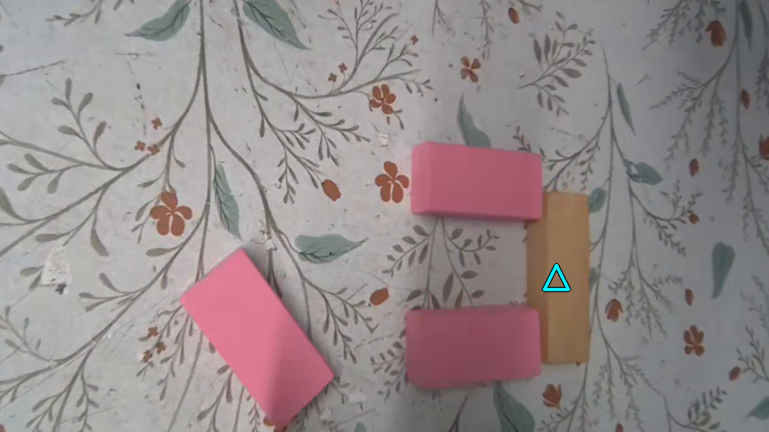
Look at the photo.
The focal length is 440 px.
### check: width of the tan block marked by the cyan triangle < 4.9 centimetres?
Yes.

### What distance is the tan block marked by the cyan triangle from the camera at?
20.6 centimetres.

